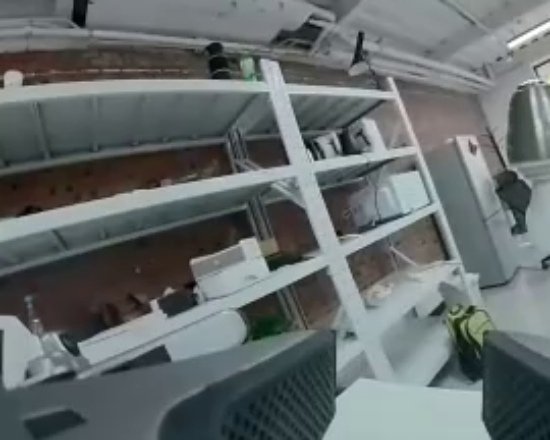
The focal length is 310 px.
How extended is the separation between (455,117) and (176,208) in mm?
4006

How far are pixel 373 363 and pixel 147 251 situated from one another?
3.999 ft

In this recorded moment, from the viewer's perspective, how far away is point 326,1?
2.206 metres

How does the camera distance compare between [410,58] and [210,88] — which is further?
[410,58]

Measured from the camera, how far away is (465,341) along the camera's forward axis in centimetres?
147.5

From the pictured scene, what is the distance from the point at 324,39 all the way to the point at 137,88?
1.706 meters

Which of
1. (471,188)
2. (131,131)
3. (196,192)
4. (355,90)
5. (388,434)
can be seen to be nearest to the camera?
(388,434)

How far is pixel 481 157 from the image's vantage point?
2560 mm

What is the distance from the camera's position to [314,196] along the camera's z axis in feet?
4.668

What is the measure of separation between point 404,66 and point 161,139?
2582mm

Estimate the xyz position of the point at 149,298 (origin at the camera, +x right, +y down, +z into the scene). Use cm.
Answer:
(-63.1, 38.4, 163.1)

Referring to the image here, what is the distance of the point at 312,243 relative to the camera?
2.145 metres

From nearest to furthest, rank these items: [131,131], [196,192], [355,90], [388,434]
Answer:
1. [388,434]
2. [196,192]
3. [131,131]
4. [355,90]

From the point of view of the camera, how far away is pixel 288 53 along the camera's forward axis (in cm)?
228.3

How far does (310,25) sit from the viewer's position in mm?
2061

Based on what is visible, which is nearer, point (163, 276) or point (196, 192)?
point (196, 192)

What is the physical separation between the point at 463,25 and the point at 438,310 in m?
3.319

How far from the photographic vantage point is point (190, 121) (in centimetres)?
159.8

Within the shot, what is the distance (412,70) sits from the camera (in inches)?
117.43

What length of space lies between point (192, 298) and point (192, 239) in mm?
598

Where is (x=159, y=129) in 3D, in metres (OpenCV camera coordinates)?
(-0.590, -0.427, 1.593)

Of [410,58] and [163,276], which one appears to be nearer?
[163,276]

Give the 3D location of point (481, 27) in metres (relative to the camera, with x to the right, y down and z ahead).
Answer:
(2.172, -2.237, 2.530)
